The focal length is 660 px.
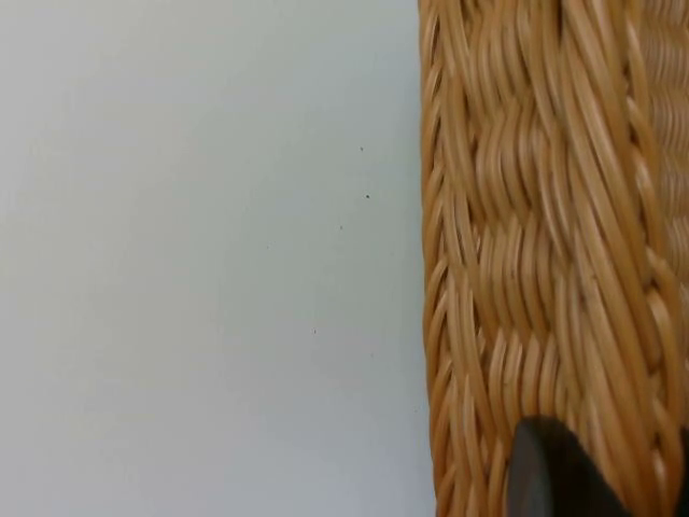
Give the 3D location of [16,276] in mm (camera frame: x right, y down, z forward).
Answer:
(-126, 2, 254)

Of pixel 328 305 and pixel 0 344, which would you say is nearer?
pixel 0 344

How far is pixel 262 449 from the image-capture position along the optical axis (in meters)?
0.294

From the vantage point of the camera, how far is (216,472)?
11.18 inches

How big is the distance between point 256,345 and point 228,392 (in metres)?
0.024

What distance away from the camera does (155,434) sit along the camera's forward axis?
0.273 m

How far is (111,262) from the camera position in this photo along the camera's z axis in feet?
0.886

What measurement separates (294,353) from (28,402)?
0.110m

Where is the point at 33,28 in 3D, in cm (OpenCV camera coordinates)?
(-12.4, -9.5, 26.3)

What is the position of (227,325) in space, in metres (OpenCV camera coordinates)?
(-0.053, 0.024, 0.291)

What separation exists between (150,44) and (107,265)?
9.6cm

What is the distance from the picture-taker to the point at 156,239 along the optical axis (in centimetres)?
27.9

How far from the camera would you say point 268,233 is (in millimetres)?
302

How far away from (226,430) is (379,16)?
0.216 metres

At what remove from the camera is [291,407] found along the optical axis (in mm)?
301

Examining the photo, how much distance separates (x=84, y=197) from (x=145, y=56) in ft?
0.218

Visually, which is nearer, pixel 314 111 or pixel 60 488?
pixel 60 488

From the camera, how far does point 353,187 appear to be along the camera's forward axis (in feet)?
1.064

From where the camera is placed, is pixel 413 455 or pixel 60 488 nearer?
pixel 60 488

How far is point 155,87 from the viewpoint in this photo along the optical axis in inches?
11.15

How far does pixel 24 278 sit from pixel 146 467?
8.9 centimetres
